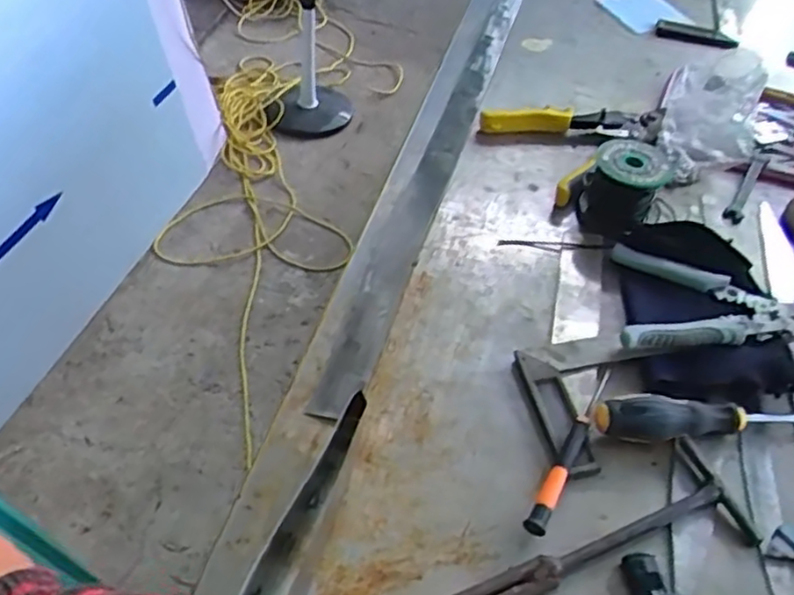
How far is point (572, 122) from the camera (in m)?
0.784
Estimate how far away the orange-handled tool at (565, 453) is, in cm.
49.9
